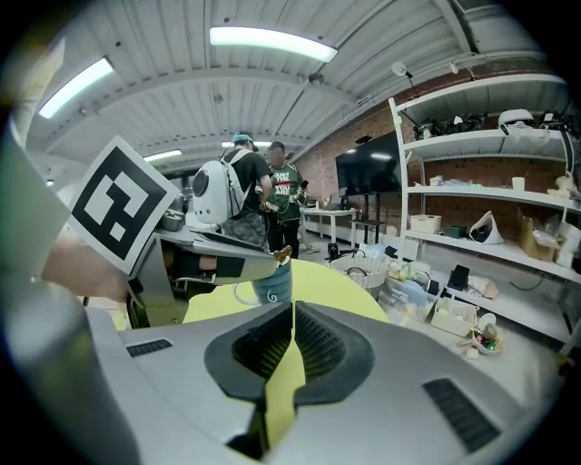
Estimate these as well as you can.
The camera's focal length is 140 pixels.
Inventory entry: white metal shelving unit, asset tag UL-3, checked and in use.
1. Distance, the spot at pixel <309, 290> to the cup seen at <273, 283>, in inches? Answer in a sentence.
In the real scene, the spot at pixel <309, 290> and the cup seen at <273, 283> are separated by 5.4 in, point to point.
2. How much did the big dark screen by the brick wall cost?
The photo can't tell us what the screen cost.
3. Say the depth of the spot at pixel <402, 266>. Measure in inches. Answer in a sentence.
The z-distance from the camera to the spot at pixel <402, 266> is 46.0 in.
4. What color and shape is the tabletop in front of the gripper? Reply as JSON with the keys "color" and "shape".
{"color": "yellow", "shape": "rounded"}
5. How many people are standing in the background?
Two people
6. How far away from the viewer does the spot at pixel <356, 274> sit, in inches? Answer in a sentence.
The image puts the spot at pixel <356, 274> at a depth of 37.1 in.
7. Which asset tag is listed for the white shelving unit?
The white shelving unit is listed under asset tag UL-3.
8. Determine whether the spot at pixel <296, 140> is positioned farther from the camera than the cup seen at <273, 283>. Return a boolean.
True
